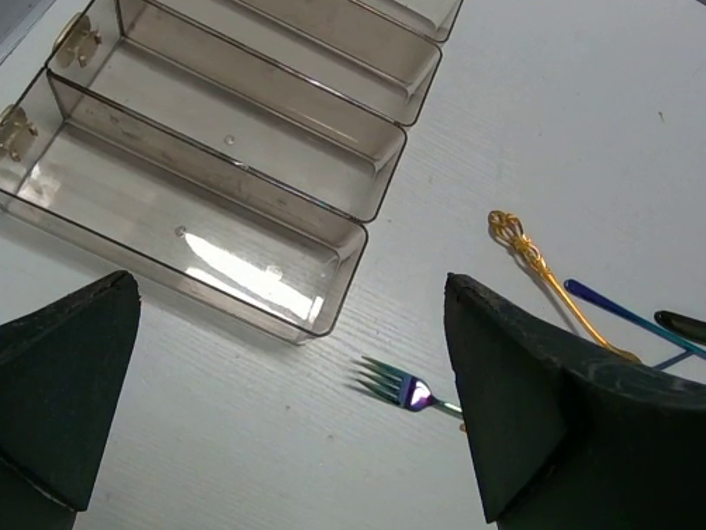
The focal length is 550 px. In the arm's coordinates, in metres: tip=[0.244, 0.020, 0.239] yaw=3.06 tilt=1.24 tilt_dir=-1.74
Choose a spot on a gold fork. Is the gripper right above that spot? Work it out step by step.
Gold fork: at (505, 225)
Going straight down, the gripper lands at: (212, 365)
Error right in the picture ≈ 0.224 m
Error up in the picture ≈ 0.116 m
Picture right, in the arm's axes = (cos(yaw), sin(yaw)) = (cos(3.06), sin(3.06)) = (-0.997, 0.082)
Picture up, in the arm's axes = (-sin(yaw), cos(yaw)) = (-0.082, -0.997)
Move = error right × picture right + error up × picture up = 0.224 × (-0.997, 0.082) + 0.116 × (-0.082, -0.997) = (-0.233, -0.097) m
Goal = tip + move = (0.244, 0.020) + (-0.233, -0.097) = (0.011, -0.077) m
Distance to move = √((-0.233)² + (-0.097)²) = 0.252 m
Lined up (within 0.02 m)? 0.252 ≥ 0.02, so no
